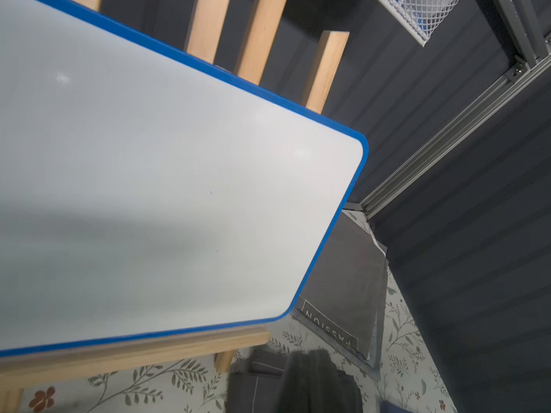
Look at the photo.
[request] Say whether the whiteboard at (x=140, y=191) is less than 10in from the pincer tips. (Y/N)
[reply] Y
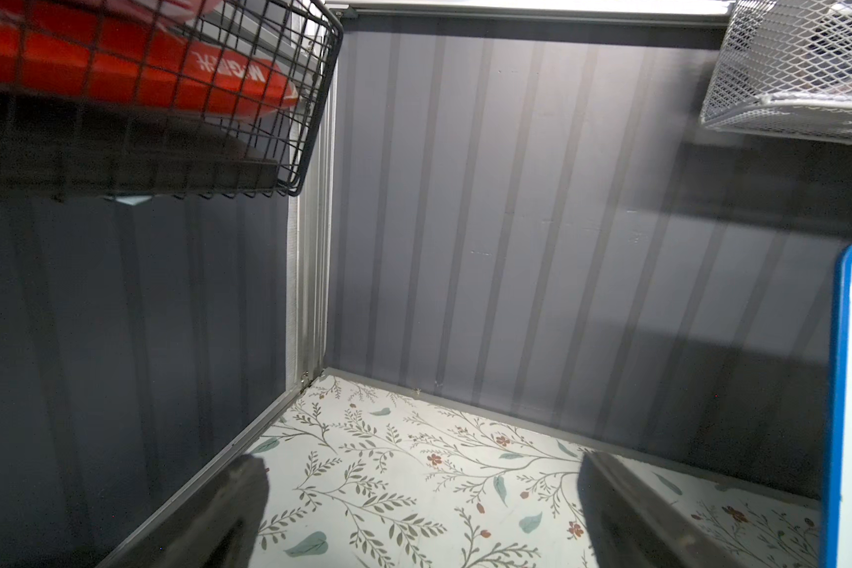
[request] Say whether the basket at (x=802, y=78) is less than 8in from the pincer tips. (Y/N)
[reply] N
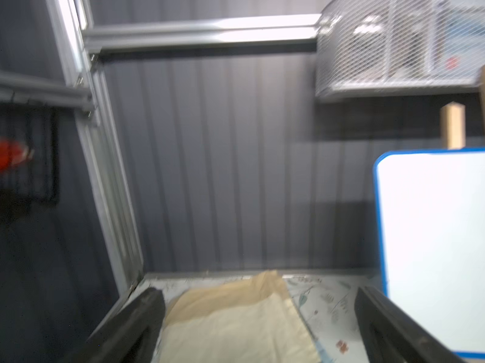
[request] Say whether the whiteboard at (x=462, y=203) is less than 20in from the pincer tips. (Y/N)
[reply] Y
